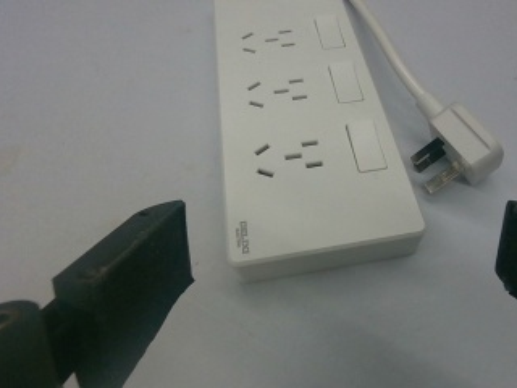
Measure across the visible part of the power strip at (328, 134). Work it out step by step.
Physical span ≈ 8.4 cm
Endpoints: (222, 140), (389, 132)
Apparent span = sqrt((389 - 222)^2 + (140 - 132)^2) = 167 px
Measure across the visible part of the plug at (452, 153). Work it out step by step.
Physical span ≈ 3.8 cm
Endpoints: (430, 123), (475, 183)
Apparent span = sqrt((475 - 430)^2 + (183 - 123)^2) = 75 px
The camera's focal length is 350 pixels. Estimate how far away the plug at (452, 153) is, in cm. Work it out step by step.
Distance from the camera = focal length * physical span / apparent span = 350 * 3.8 / 75 = 17.7 cm
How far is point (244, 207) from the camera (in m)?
0.156
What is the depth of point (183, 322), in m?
0.155
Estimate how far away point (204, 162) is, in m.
0.198
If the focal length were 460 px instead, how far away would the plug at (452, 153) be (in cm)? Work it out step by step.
Distance from the camera = focal length * physical span / apparent span = 460 * 3.8 / 75 = 23.3 cm
